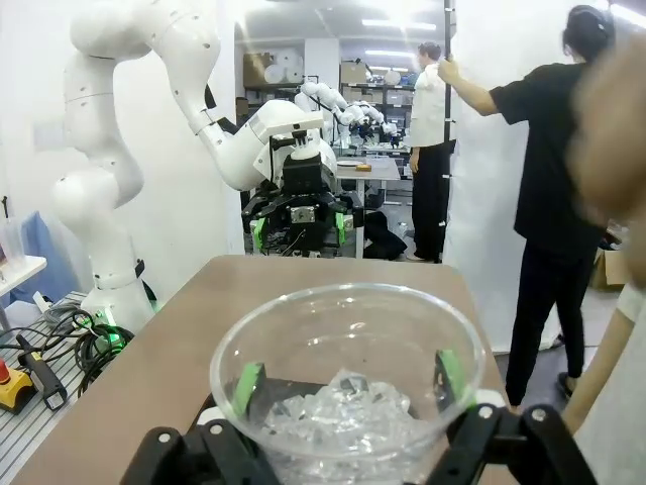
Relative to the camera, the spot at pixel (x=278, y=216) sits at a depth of 43.7 cm.
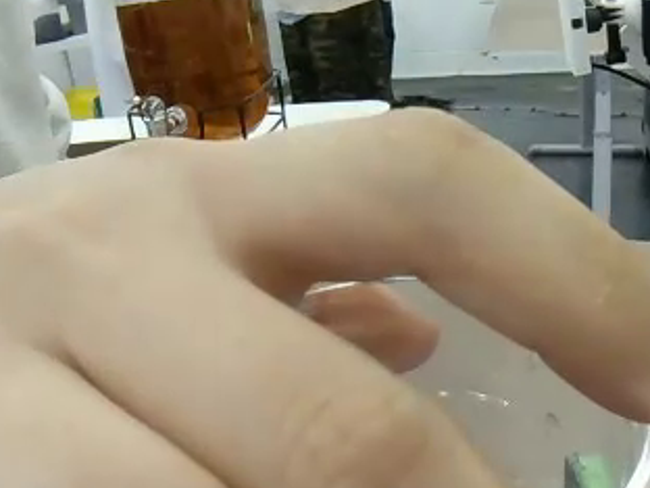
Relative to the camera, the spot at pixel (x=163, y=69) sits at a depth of 75.5 cm.
